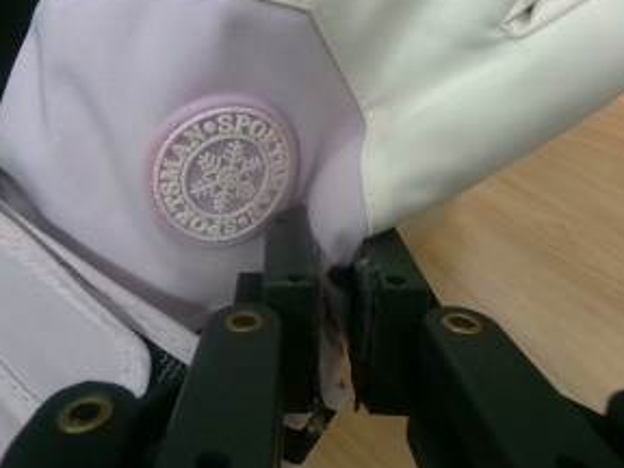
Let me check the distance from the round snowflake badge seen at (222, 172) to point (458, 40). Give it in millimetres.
47 millimetres
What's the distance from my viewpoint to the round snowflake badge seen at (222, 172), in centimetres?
8.7 centimetres
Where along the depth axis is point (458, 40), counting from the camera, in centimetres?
8.2 centimetres
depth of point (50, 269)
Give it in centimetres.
8.7 centimetres
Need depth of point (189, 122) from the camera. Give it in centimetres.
8.2 centimetres
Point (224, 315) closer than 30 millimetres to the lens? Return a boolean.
false
